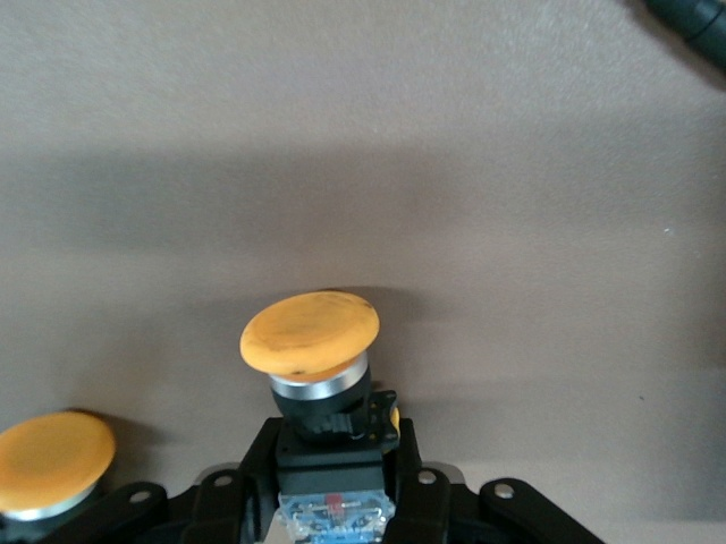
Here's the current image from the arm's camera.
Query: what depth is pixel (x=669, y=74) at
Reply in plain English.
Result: The distance between the camera and pixel (x=669, y=74) comes out to 11.4 centimeters.
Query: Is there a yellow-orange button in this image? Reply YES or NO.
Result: YES
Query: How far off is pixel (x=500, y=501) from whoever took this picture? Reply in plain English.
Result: The camera sees pixel (x=500, y=501) at a depth of 10.4 centimeters.
